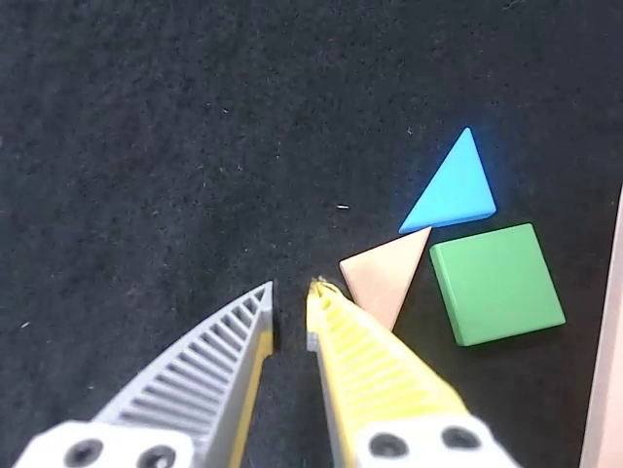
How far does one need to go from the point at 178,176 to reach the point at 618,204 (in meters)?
0.16

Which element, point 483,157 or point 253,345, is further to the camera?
point 483,157

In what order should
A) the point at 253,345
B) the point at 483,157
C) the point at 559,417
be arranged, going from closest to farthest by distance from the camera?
1. the point at 253,345
2. the point at 559,417
3. the point at 483,157

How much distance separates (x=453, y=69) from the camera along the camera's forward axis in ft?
0.57

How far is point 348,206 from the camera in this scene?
0.16 meters

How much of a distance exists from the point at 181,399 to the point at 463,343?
0.09 metres

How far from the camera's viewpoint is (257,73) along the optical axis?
17.5 cm

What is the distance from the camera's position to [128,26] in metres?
0.18

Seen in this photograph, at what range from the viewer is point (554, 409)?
0.14 m

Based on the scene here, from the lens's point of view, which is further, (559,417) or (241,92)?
(241,92)

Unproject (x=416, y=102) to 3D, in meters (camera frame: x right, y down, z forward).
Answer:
(0.044, -0.048, 0.170)

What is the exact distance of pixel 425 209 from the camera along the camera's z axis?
153mm

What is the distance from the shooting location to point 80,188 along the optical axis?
0.17 m

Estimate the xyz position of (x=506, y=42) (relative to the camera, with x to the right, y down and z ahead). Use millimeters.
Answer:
(81, -73, 176)

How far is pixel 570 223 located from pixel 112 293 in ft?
0.54

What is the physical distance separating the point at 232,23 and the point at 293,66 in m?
0.03

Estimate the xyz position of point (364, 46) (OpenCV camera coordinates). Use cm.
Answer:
(2.5, -7.2, 17.7)

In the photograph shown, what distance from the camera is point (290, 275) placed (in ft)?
0.51

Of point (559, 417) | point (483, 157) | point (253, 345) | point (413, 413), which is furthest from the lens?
point (483, 157)

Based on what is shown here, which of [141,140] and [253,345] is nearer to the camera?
[253,345]

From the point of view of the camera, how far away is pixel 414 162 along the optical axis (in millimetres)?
164

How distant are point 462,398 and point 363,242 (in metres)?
0.06
